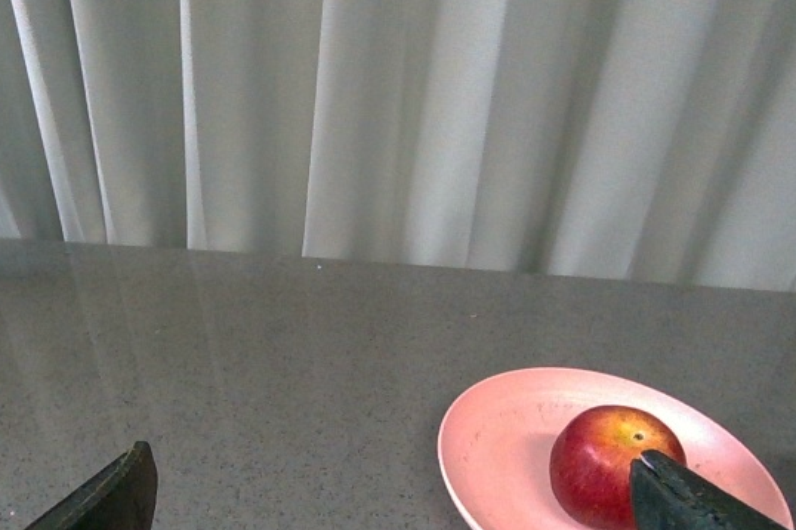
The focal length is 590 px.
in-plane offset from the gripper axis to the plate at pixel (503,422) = 0.13 meters to the right, then 0.22 meters down
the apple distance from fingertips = 0.30 meters
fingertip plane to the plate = 0.30 meters
